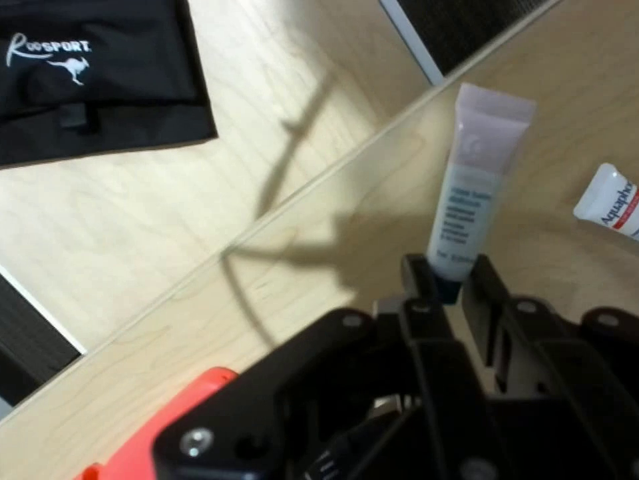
(1) What's the distance from my viewpoint to the point at column 368, row 119 (cm)? No need to be exact.
Solution: 31
(2) What's the distance from my viewpoint to the point at column 605, row 450 (cm)? No need to be exact.
Solution: 7
(3) What's the distance from my viewpoint to the point at column 32, row 28 (cm)? No need to be exact.
Solution: 30
(4) What's the distance from my viewpoint to the point at column 620, row 79 (cm)? No need to be exact.
Solution: 22
(5) What's the distance from my viewpoint to the point at column 614, row 411 (cm)? No need to be exact.
Solution: 8
(6) What's the distance from my viewpoint to the point at column 541, row 369 (cm)? No need to be exact.
Solution: 10
(7) Depth estimate for the point at column 209, row 428, please. Give it in cm. No need to be exact.
Solution: 9
